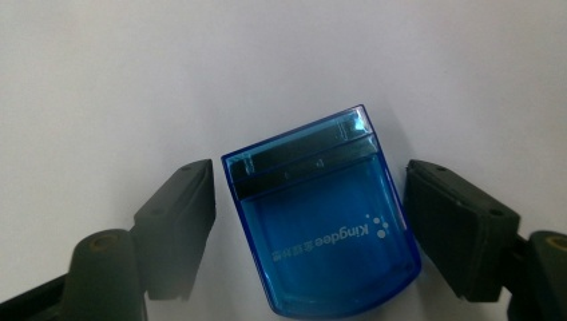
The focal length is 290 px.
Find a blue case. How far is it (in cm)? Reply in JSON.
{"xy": [332, 242], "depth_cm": 8.8}
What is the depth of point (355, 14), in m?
0.115
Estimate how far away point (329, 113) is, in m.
0.112
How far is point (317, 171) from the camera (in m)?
0.089
